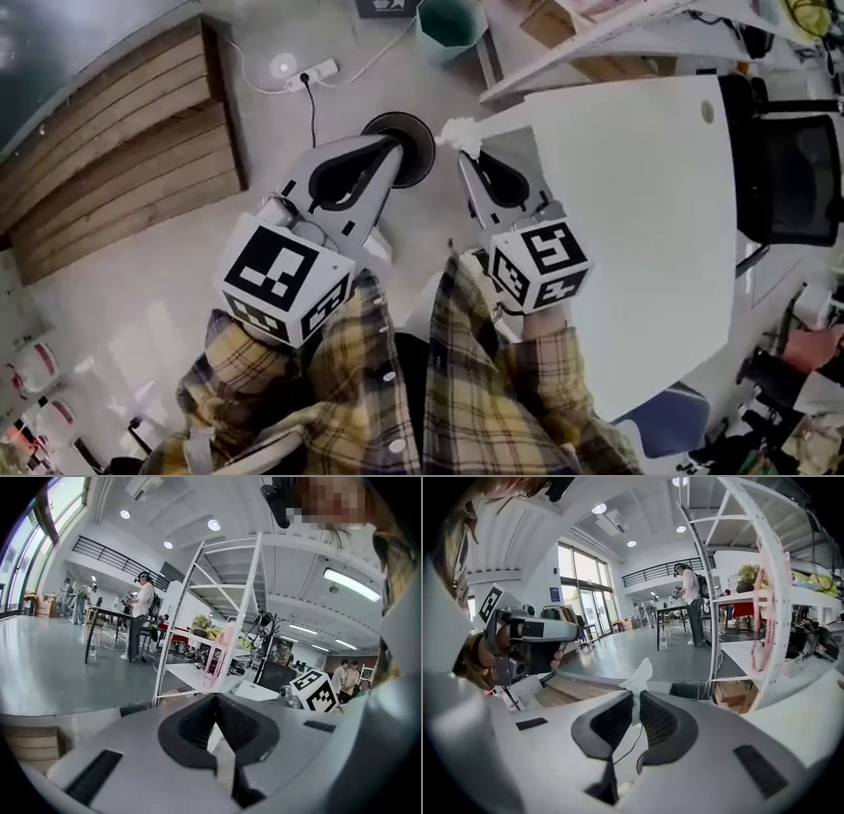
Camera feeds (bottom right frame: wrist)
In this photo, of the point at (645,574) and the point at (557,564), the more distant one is the point at (645,574).
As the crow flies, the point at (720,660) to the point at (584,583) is 5.08 meters.
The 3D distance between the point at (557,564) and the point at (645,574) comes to 4.86 meters.
